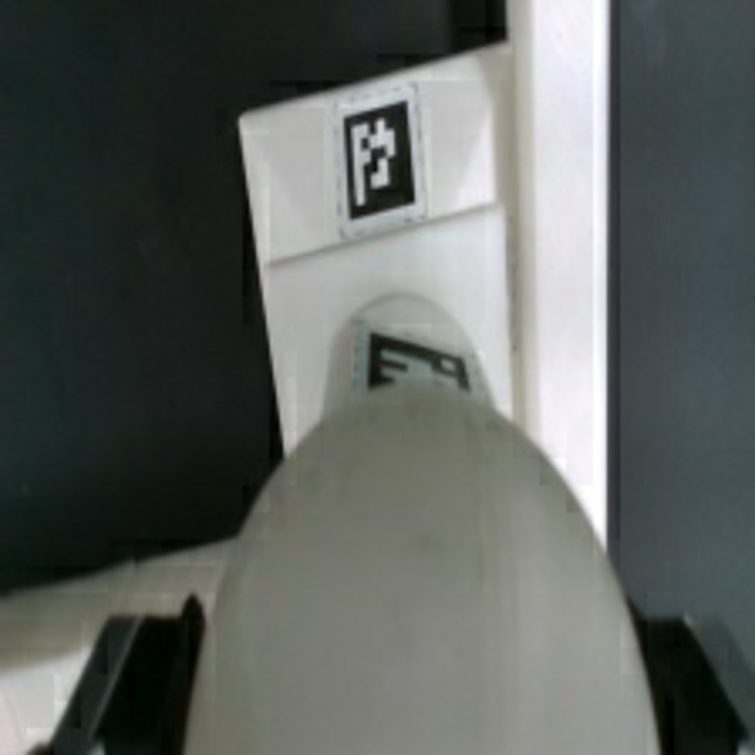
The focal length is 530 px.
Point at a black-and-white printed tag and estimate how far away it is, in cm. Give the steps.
Pixel: (382, 183)
Endpoints: (339, 163), (420, 157)
Size in pixels = sqrt((420 - 339)^2 + (163 - 157)^2) = 81 px
Actual size ≈ 2.6 cm
Distance from the camera = focal length * actual size / size in pixels = 530 * 2.6 / 81 = 17.0 cm
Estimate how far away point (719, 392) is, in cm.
20.3
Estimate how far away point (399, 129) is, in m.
0.169
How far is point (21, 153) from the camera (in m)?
0.182
